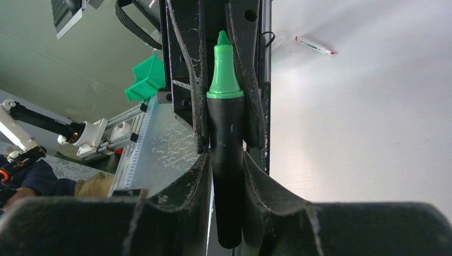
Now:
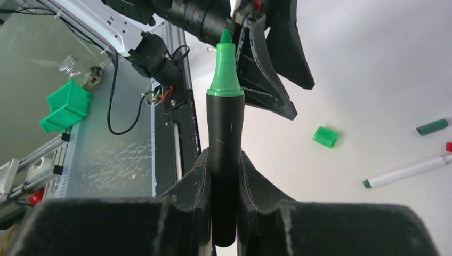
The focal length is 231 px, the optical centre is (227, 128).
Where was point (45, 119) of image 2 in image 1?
[129, 89]
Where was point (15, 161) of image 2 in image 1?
[104, 121]
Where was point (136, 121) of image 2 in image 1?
hidden
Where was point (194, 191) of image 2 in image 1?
on the gripper
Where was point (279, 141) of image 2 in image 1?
[369, 172]
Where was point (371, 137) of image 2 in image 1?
out of view
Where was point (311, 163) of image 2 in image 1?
hidden
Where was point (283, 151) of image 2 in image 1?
[373, 188]
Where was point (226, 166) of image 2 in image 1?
on the gripper
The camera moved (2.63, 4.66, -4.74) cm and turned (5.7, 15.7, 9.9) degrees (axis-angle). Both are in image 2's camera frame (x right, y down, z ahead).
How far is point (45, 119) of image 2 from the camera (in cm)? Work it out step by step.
Match in image 1: (129, 89)
Lens distortion: small
Without the rotation = (129, 89) rotated by (-5.7, -15.7, -9.9) degrees = (39, 134)
Shift in y = 134 − 119 = 15 px
Pixels from centre = 134 − 128 = 6 px
Depth = (focal length × move down − pixels from centre × move ahead) ÷ shift = (231 × 4.66 − 6 × (-4.74)) ÷ 15 = (1076.46 − (-28.44)) ÷ 15 = 1104.9 ÷ 15 = 73.7 cm
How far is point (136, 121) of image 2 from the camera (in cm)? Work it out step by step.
Match in image 1: hidden, so can't triangulate
Estimated depth ≈ 62.5 cm
